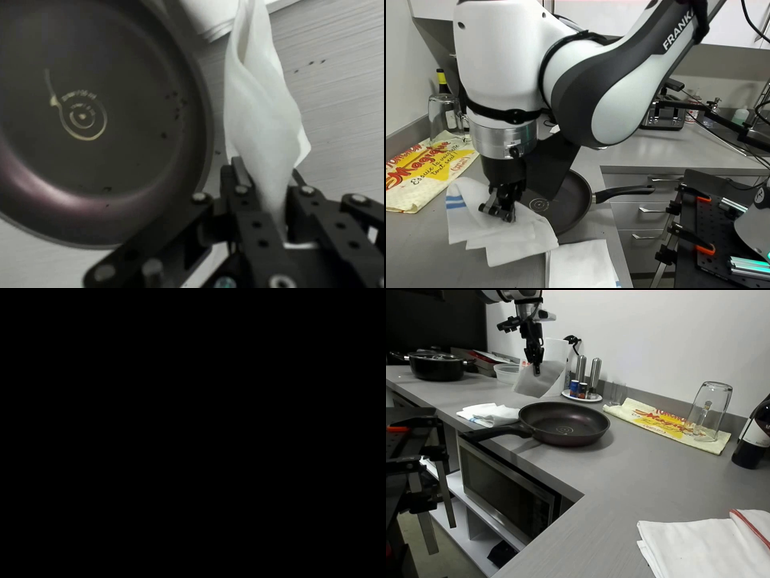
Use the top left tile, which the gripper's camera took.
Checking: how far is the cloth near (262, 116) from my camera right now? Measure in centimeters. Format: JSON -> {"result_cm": 13.7}
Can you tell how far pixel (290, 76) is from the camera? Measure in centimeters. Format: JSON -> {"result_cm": 29.9}
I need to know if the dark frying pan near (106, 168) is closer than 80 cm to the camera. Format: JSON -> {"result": true}
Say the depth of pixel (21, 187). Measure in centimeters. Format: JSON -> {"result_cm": 37.9}
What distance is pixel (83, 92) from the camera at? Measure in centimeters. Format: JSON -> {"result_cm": 34.3}
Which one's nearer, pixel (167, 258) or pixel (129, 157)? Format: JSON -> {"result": "pixel (167, 258)"}
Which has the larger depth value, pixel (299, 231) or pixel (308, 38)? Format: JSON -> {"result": "pixel (308, 38)"}
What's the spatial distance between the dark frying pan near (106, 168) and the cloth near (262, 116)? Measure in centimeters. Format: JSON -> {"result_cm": 28.3}
